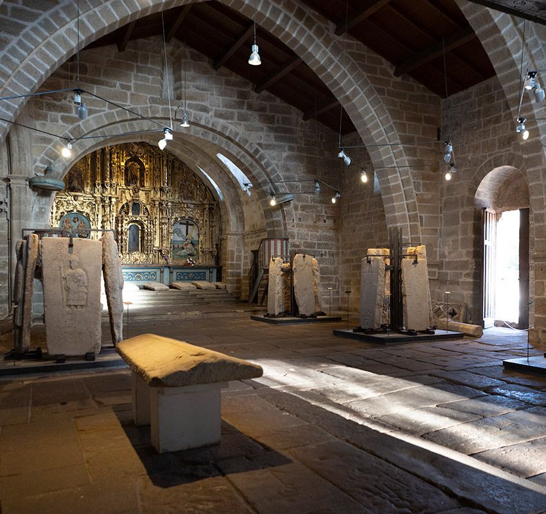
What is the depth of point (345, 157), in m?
9.180
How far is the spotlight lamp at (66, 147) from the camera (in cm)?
859.0
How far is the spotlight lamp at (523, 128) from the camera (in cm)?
660.9
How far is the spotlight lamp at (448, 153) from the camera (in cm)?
823.4
